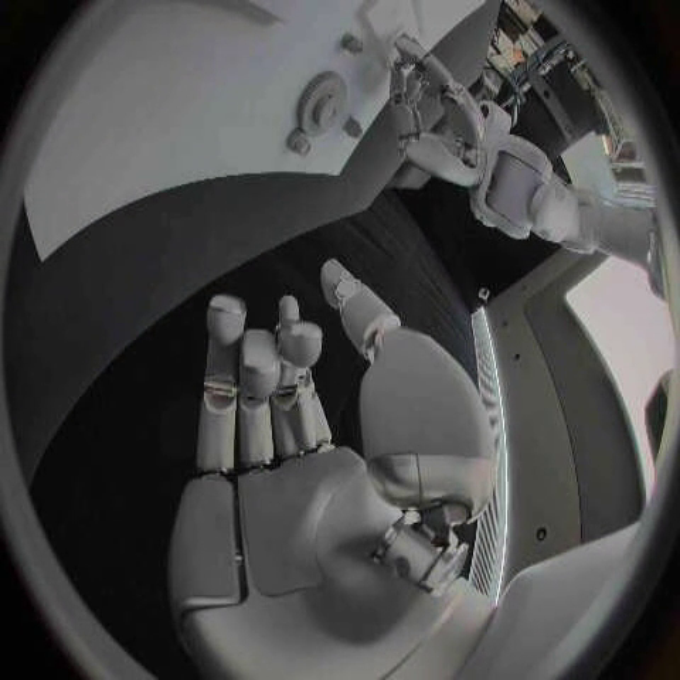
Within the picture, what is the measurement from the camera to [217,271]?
24.5 centimetres

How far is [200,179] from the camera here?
0.11 metres

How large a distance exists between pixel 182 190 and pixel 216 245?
97mm

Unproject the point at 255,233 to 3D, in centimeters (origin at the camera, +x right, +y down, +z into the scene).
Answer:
(-12.1, -13.1, 26.4)

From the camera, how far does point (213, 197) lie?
0.15 metres

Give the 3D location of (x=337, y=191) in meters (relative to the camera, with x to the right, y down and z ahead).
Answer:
(0.008, -0.271, 0.391)

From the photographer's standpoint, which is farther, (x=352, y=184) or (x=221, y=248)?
(x=352, y=184)

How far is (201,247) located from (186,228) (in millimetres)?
40

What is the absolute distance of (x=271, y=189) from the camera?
21.4cm

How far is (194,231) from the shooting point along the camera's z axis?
15.6 centimetres

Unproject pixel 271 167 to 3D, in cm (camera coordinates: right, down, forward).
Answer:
(-7.0, -15.3, 17.4)

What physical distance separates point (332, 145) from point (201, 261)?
0.714ft

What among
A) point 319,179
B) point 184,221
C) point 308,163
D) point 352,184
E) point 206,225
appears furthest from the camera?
point 352,184

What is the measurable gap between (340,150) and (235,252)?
8.20 inches

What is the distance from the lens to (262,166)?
16.2cm

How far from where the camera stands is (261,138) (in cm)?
13.1

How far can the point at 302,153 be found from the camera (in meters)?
0.17

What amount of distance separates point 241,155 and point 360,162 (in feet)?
1.01

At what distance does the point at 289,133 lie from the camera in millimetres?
151

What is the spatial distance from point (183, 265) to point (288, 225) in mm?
211

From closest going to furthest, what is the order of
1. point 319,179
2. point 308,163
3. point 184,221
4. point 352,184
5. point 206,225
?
point 184,221
point 206,225
point 308,163
point 319,179
point 352,184

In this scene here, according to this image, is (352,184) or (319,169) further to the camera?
(352,184)

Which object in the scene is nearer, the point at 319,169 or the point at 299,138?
the point at 299,138
